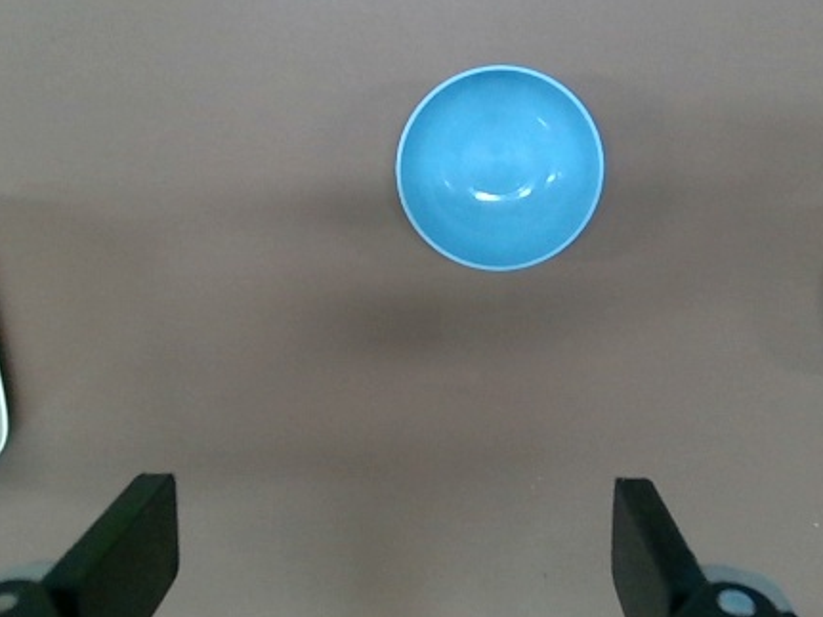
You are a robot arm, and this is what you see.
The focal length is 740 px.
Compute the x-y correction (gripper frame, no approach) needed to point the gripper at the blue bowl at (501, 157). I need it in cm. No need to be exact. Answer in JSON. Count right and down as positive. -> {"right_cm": 5, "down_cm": -7}
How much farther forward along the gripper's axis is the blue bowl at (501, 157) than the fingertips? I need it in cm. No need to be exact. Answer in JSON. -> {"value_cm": 36}
